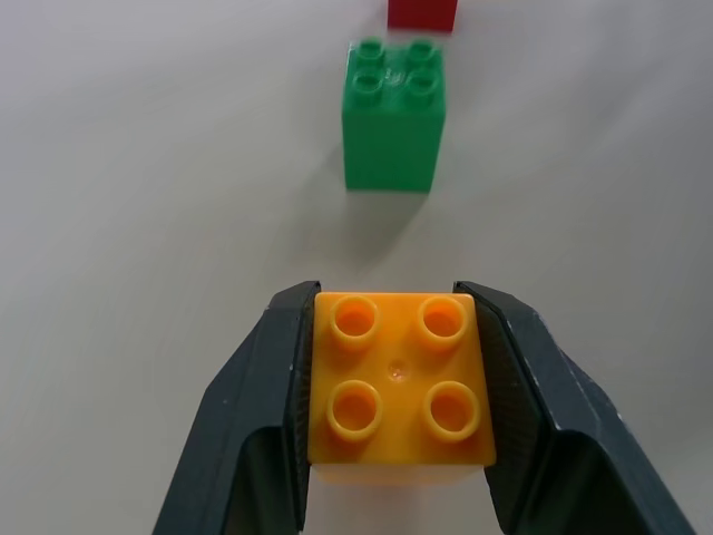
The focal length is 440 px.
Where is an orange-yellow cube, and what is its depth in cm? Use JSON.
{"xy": [399, 396], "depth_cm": 7.9}
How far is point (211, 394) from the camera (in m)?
0.064
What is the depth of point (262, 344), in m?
0.073
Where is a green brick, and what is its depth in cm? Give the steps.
Pixel: (394, 95)
Edges: (390, 189), (396, 47)
Apparent size = √((396 − 390)² + (189 − 47)²) = 142 px
True size ≈ 4.6 cm
Distance from the camera = focal length × true size / apparent size = 440 × 4.6 / 142 = 14.3 cm
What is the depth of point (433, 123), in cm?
13.0
